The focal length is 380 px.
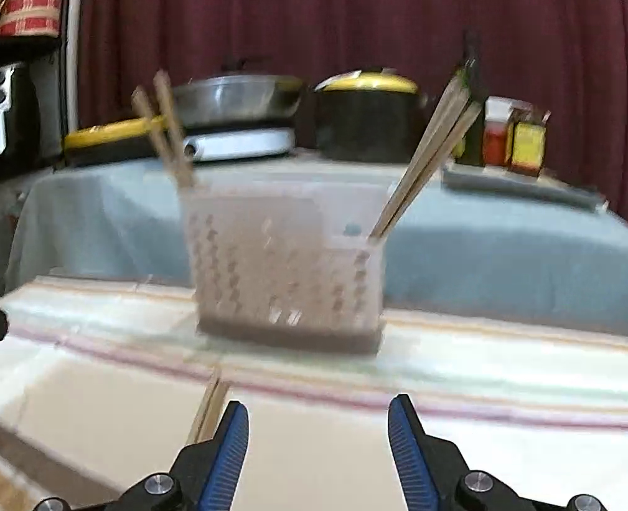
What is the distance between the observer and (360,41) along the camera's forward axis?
3.179ft

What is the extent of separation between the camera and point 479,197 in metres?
0.552

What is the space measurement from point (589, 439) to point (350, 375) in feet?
0.682

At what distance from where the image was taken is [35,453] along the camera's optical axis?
201 mm

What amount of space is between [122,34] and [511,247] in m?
1.307

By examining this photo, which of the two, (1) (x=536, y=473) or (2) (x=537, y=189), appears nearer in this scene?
(1) (x=536, y=473)

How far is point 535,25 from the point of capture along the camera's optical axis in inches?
30.22

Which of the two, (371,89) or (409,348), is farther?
(371,89)

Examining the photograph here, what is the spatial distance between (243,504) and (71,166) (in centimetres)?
88.8

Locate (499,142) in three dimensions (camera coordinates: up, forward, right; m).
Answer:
(0.222, 0.634, 0.340)

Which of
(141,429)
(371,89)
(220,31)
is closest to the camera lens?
(141,429)

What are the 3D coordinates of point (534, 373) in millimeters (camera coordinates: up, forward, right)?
(-101, 295, 203)

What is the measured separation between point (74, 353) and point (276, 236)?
0.250 m

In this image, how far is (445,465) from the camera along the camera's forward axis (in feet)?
0.254

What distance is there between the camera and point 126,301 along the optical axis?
45.8 centimetres

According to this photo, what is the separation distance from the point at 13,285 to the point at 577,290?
1169mm

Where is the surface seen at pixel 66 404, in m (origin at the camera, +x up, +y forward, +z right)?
(-0.119, 0.260, -0.215)

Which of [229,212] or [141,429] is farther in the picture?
[229,212]

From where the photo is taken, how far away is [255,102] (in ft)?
2.222

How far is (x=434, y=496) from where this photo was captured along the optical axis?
0.222 ft

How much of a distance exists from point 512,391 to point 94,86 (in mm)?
1402

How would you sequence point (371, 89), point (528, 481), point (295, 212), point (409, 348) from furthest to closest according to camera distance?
point (371, 89)
point (409, 348)
point (295, 212)
point (528, 481)

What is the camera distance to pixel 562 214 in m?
0.502
